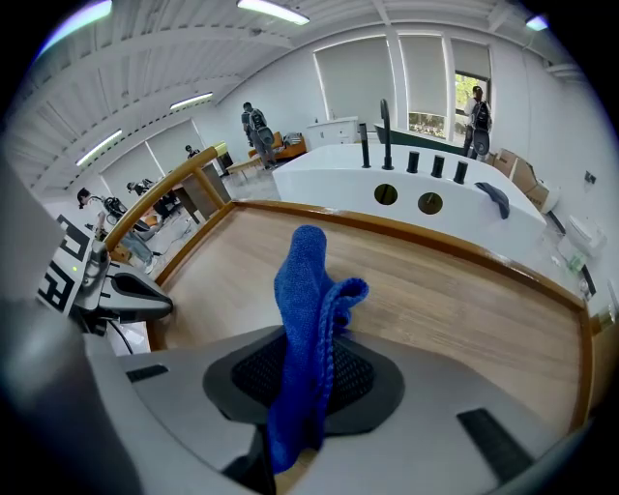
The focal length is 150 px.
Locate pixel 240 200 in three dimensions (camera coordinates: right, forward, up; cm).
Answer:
(-14.3, 29.4, 12.2)

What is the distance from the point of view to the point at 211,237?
25.9cm

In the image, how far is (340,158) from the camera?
0.78m

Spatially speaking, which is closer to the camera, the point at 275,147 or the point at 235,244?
the point at 235,244

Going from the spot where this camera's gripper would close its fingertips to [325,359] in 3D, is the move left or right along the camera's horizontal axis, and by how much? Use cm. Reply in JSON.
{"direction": "right", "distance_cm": 1.9}

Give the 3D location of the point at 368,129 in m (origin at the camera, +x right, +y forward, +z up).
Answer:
(1.409, 2.525, 2.848)

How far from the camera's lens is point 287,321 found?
0.301 feet

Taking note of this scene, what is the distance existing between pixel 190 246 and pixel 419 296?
370 mm

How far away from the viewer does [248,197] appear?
2.34 m

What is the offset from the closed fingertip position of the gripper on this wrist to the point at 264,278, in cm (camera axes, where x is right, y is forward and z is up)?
(-3.9, 5.3, 2.8)

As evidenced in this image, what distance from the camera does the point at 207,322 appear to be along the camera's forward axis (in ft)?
0.47

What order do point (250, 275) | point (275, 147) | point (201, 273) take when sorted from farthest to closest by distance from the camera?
point (275, 147)
point (201, 273)
point (250, 275)

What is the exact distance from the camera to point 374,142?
260.8 centimetres

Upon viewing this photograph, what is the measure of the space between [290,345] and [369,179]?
2.357 feet

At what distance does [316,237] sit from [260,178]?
3514 millimetres

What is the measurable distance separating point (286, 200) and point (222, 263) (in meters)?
0.89

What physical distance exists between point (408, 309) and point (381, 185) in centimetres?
66.2

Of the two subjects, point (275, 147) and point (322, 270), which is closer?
point (322, 270)

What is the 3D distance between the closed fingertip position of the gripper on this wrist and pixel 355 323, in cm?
4.6

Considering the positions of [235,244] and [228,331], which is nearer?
[228,331]

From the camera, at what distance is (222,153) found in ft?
0.85

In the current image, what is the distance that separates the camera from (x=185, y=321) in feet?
0.50

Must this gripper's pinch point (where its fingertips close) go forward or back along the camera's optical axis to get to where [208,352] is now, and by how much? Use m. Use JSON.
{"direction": "back", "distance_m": 0.050}

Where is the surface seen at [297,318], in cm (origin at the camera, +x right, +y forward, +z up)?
(-0.5, 9.1, -4.0)

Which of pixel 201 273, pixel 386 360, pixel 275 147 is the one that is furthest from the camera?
pixel 275 147

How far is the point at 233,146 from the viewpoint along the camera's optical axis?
155.86 inches

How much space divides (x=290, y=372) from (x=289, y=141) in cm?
415.4
